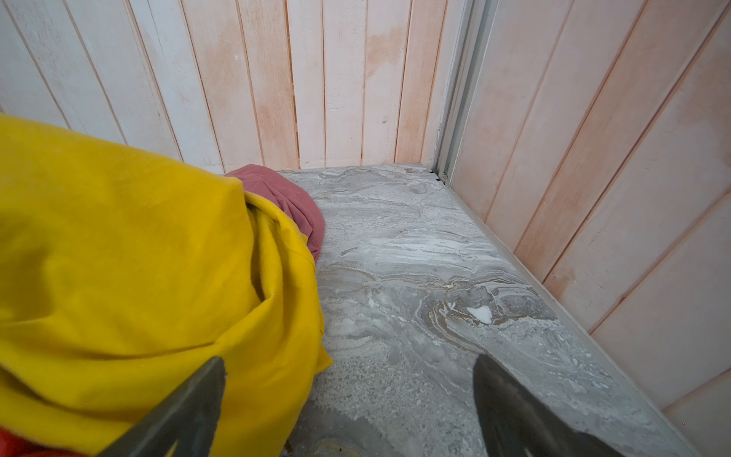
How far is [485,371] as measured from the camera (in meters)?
0.086

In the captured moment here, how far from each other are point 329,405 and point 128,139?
0.485 m

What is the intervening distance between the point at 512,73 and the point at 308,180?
32.9 centimetres

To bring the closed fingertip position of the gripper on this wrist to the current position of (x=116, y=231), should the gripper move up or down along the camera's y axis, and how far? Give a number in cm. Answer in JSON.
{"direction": "up", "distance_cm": 4.7}

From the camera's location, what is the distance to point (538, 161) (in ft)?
1.076

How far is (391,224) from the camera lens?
0.341 m

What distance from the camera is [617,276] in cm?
25.3

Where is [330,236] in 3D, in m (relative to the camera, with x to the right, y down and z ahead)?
(-0.023, 0.015, 0.320)

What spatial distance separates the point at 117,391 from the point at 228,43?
420 mm

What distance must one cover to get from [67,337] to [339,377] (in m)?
0.154

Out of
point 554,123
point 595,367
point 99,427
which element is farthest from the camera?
point 554,123

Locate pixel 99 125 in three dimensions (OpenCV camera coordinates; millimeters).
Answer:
(-388, -145, 399)

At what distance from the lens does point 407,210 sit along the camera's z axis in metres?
0.367

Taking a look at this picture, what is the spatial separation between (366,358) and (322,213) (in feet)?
0.652

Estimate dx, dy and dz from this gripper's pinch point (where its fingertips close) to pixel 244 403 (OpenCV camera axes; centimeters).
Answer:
(-4.7, 2.8, 2.5)

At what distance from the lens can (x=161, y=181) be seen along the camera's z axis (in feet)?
0.447

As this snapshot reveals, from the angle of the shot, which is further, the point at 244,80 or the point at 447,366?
the point at 244,80

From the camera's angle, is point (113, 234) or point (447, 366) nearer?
point (113, 234)

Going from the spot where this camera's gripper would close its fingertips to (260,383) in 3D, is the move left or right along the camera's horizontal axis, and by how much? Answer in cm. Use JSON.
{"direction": "left", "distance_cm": 4.3}

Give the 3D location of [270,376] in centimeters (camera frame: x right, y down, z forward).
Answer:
(-4.1, 7.5, 13.4)

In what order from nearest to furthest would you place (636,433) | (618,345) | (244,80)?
1. (636,433)
2. (618,345)
3. (244,80)

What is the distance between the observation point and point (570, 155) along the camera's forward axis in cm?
28.8

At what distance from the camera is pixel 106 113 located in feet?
1.287

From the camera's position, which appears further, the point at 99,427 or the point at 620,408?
the point at 620,408

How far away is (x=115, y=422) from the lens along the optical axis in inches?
3.69

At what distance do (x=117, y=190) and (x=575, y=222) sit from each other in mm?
403

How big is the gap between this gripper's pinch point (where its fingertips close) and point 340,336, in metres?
0.130
